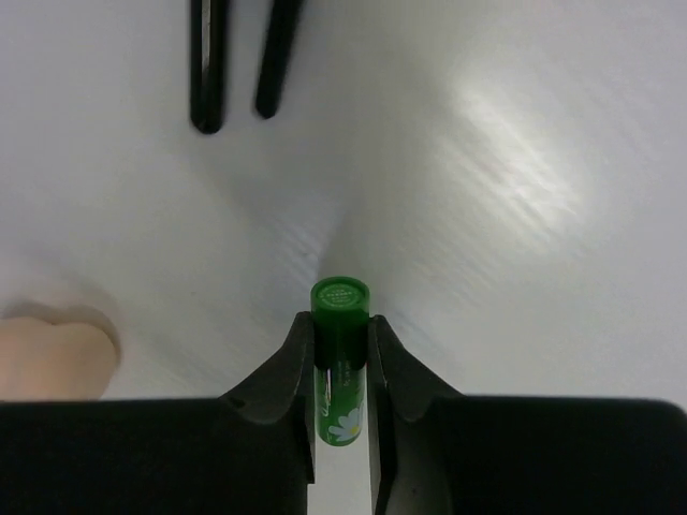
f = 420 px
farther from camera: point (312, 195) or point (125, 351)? Point (125, 351).
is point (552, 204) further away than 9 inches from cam No.
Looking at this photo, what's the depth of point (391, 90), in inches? 5 inches.
